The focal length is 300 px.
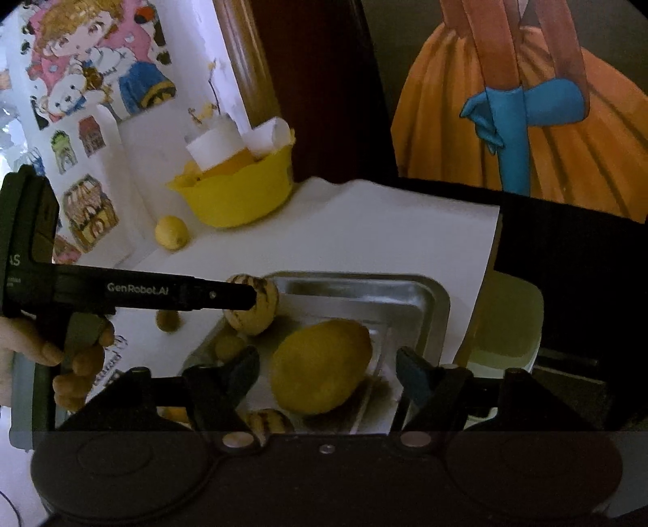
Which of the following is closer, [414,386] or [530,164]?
[414,386]

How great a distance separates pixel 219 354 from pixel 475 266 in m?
0.254

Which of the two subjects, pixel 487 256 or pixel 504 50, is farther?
pixel 504 50

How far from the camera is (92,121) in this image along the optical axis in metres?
0.308

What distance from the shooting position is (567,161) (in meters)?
0.405

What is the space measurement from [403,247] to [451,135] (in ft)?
1.213

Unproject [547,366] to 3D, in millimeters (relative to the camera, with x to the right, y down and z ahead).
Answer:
(682, 267, 727)

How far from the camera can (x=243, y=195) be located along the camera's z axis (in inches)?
15.43

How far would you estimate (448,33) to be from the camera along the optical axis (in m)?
0.379

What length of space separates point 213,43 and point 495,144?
571 mm

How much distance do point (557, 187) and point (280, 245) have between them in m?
0.538

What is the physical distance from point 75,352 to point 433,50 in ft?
2.166

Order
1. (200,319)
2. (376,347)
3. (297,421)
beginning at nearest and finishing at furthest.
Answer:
(297,421)
(376,347)
(200,319)

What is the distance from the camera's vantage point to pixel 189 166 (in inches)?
18.62

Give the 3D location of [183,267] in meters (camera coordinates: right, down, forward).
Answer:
(-0.208, -0.018, 0.402)

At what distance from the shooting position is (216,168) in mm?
397

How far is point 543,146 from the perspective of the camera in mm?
420

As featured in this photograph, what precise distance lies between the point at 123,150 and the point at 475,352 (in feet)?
2.280

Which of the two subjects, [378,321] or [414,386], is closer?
[414,386]

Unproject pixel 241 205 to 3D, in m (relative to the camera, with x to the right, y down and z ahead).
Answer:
(-0.120, -0.104, 0.405)

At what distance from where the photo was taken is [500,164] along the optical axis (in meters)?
0.503

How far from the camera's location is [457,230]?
325 millimetres

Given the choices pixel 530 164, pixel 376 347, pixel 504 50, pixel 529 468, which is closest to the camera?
pixel 529 468
